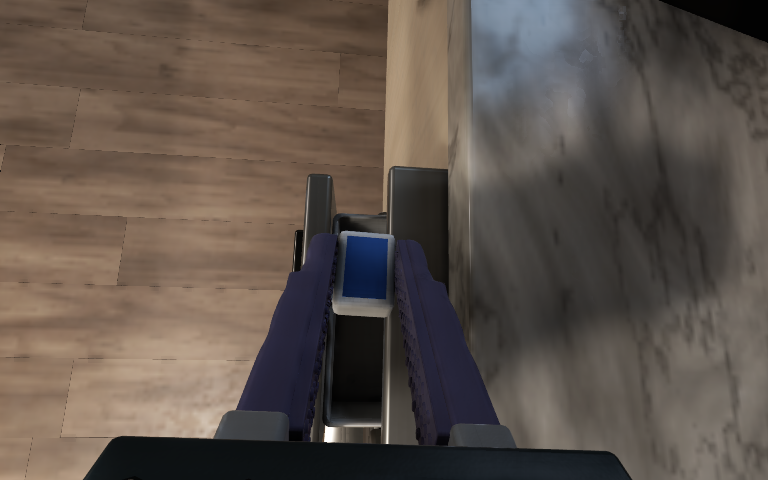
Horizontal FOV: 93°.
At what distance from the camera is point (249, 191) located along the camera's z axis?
108.5 cm

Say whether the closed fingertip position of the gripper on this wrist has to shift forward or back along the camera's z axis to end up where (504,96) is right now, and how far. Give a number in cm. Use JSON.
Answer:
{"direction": "forward", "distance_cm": 3.1}

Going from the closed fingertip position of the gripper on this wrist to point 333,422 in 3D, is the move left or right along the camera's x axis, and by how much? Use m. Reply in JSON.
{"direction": "left", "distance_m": 0.026}

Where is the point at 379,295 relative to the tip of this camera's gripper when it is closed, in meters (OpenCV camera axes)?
(0.006, 0.017, -0.016)

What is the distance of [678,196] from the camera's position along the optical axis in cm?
19.9

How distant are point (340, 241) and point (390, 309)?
37mm

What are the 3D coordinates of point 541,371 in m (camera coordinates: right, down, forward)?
(0.075, 0.062, 0.175)

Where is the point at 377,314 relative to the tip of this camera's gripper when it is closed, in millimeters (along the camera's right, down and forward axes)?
(5, 26, -10)

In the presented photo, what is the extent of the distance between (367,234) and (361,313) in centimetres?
3.5

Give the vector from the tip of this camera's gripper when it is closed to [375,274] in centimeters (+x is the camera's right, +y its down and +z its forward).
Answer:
(0.5, 0.9, -1.2)

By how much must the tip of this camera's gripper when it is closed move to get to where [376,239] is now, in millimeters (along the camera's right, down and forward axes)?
(5, -6, -4)

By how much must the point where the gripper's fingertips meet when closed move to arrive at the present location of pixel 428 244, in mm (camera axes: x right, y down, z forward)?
(36, -3, 64)

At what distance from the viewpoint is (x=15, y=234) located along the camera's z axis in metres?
1.00

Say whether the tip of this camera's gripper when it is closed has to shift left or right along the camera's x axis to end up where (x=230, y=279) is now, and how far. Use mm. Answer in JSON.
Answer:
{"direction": "left", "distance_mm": 423}

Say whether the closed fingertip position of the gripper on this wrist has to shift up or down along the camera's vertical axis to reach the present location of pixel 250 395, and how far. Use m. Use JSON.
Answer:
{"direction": "down", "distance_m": 0.026}

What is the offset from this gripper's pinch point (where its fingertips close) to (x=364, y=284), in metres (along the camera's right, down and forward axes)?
(0.000, 0.012, -0.014)

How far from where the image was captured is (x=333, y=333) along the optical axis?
28.2cm

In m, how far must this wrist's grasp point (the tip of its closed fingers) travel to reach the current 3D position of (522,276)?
0.08

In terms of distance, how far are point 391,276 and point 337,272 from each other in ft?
0.08

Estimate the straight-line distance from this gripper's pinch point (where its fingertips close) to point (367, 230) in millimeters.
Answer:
150
